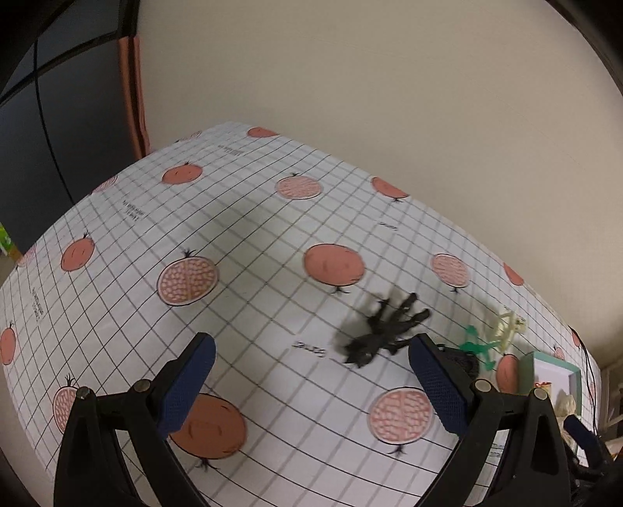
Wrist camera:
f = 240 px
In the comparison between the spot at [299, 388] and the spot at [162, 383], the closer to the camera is the spot at [162, 383].
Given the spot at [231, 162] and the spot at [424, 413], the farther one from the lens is the spot at [231, 162].
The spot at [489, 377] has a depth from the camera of 21 cm.
